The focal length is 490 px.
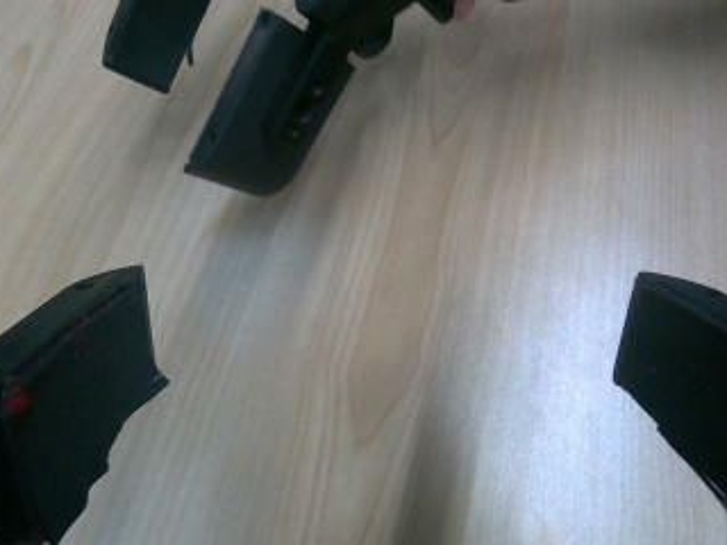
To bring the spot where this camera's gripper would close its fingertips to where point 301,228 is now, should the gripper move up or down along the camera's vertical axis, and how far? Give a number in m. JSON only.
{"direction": "up", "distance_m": 0.025}

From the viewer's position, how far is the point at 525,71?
230 mm

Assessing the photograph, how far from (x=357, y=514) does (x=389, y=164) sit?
0.134 meters

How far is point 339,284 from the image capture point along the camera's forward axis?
0.187 meters

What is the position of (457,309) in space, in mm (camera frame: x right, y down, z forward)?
(34, 14, 181)

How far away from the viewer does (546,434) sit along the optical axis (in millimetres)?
162

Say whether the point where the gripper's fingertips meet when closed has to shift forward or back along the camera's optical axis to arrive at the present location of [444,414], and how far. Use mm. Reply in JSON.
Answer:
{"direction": "forward", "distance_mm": 52}

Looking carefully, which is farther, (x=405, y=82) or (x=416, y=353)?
(x=405, y=82)

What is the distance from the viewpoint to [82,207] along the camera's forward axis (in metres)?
0.206

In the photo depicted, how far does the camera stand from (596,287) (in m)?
0.184

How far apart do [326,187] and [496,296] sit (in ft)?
0.267

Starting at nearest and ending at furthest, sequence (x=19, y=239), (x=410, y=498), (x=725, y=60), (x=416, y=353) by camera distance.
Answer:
(x=410, y=498)
(x=416, y=353)
(x=19, y=239)
(x=725, y=60)

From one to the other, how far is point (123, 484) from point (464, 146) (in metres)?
0.182

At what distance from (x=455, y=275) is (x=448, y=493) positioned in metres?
0.076

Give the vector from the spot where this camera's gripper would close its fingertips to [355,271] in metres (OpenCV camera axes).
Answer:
(-0.007, -0.008, 0.075)

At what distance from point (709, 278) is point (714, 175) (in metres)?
0.046

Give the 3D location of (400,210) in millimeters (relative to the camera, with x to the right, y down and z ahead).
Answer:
(15, -25, 200)

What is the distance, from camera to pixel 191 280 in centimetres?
18.9

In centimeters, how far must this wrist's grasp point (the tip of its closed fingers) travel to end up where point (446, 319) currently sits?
7.2

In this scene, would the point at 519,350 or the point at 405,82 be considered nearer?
the point at 519,350

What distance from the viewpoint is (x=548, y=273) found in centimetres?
18.7

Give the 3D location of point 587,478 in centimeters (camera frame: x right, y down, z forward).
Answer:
(7.0, 6.4, 15.7)

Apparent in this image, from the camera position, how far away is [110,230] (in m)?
0.200

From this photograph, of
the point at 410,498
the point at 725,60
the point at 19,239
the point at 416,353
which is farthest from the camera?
the point at 725,60

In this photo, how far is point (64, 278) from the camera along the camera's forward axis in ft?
0.629

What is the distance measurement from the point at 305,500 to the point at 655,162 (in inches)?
7.39
